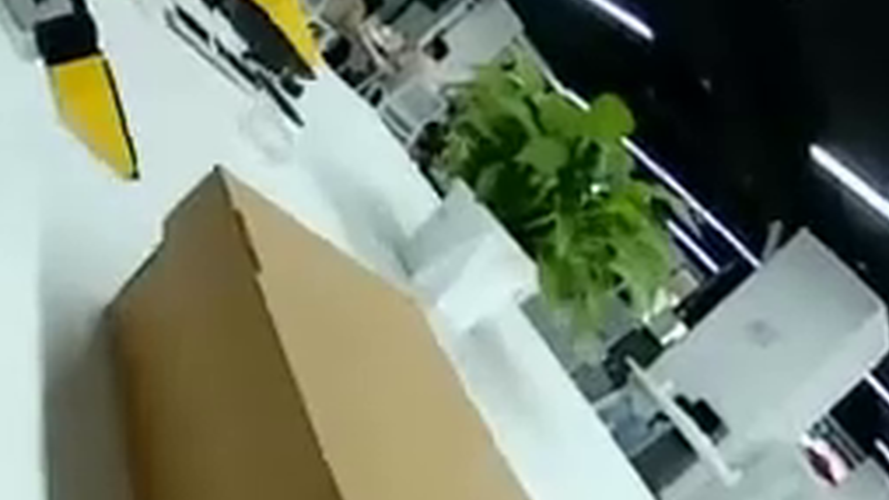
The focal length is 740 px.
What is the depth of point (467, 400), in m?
0.374
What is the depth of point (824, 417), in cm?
533.8
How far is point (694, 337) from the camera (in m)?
5.441
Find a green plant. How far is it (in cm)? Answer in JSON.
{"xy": [540, 159], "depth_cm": 81.9}
